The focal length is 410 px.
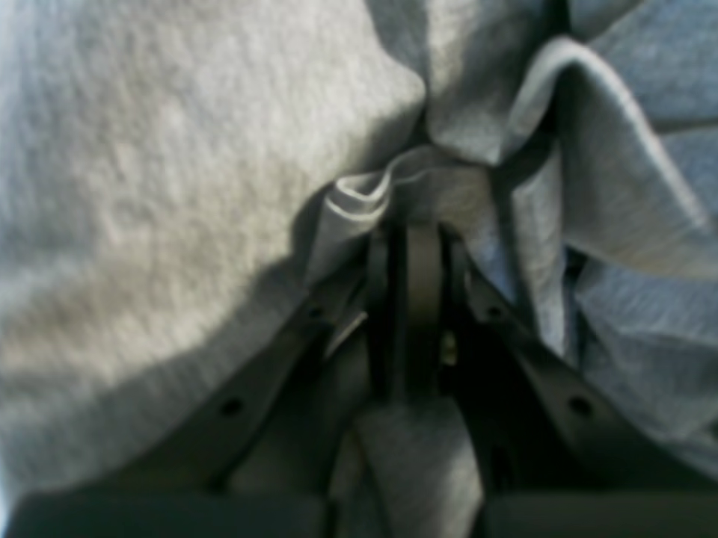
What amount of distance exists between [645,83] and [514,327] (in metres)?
0.075

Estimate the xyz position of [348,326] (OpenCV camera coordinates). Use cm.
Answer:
(-0.2, 1.2, 8.5)

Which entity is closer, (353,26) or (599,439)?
(599,439)

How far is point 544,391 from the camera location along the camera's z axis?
0.198ft

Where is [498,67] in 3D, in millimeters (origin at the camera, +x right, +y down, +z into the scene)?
(39, -56, 109)

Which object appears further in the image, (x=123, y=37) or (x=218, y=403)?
(x=123, y=37)

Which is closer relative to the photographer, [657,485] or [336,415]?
[657,485]

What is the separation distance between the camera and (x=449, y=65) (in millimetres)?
107

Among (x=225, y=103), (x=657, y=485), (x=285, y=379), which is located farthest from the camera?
(x=225, y=103)

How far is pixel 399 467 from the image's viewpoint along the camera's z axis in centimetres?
10.4

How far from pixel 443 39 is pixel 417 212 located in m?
0.046

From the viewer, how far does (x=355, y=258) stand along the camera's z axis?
0.344ft

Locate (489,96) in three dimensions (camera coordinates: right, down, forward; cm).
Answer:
(3.6, -4.7, 10.7)

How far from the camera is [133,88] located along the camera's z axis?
0.296 feet

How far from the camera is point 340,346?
83mm

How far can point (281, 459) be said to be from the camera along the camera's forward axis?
6.5 centimetres

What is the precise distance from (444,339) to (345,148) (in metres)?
0.054

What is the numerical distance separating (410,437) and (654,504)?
7.3cm

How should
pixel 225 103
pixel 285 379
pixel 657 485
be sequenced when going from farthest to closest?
pixel 225 103, pixel 285 379, pixel 657 485

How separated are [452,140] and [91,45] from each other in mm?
81

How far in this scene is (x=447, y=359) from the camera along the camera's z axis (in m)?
0.096

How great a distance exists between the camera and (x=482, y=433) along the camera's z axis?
82 millimetres

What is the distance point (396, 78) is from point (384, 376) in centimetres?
7.8
